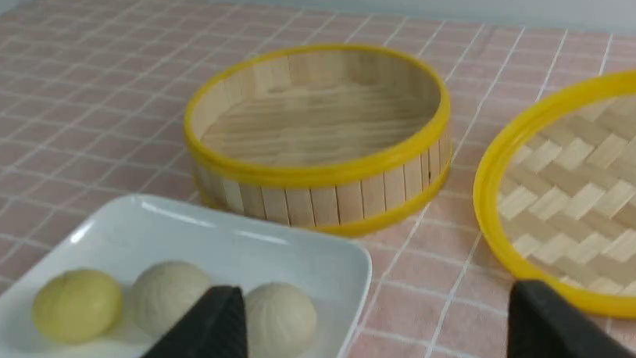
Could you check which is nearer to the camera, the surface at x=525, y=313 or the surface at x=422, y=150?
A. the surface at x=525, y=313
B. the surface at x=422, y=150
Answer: A
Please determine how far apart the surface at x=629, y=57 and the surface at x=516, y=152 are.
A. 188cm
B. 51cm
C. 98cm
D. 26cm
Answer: D
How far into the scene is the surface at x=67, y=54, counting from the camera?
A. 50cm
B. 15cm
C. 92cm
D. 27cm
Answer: C
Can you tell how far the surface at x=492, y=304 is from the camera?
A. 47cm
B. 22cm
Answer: A
